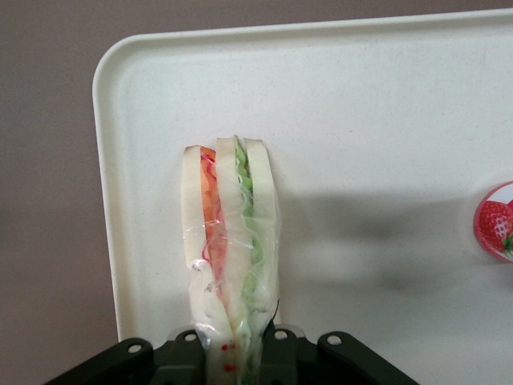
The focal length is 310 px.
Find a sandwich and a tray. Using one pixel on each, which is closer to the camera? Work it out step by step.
Sandwich: at (229, 241), depth: about 14.1 cm
Tray: at (385, 104), depth: about 18.2 cm
Depths: 14.1 < 18.2
Closer to the camera: sandwich
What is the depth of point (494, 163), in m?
0.180
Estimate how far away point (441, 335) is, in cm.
19.8
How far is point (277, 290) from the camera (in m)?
0.133
